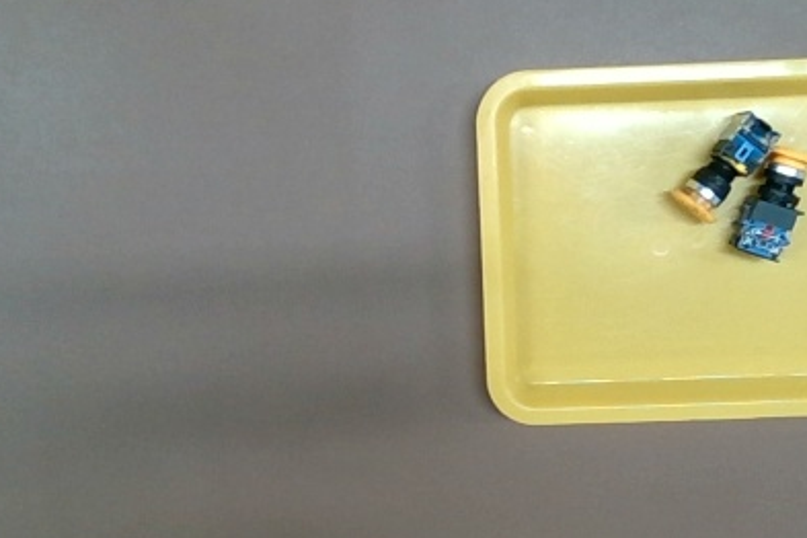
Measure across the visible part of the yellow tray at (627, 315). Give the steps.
Actual size: about 26.3 cm
Edges: (707, 65), (721, 418)
Size in pixels = sqrt((721 - 707)^2 + (418 - 65)^2) = 353 px
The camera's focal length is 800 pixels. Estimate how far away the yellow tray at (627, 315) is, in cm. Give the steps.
Depth = focal length * actual size / size in pixels = 800 * 26.3 / 353 = 59.6 cm
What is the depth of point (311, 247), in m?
0.62
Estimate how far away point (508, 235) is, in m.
0.60
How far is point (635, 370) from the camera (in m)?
0.63
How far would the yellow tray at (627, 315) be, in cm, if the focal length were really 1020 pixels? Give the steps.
Depth = focal length * actual size / size in pixels = 1020 * 26.3 / 353 = 76.0 cm
